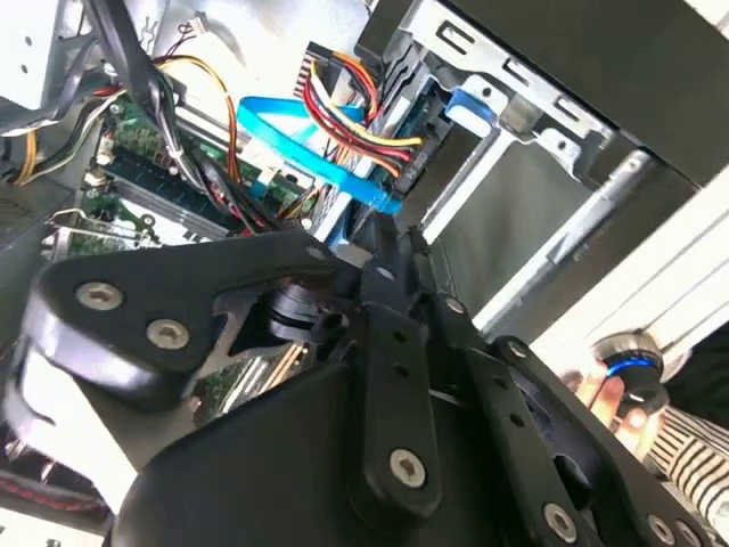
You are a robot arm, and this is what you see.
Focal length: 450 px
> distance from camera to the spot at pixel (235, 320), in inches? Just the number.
3.8
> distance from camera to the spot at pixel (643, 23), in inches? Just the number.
5.2
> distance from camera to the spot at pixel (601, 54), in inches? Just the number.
5.4
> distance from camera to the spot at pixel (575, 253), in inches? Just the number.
6.9
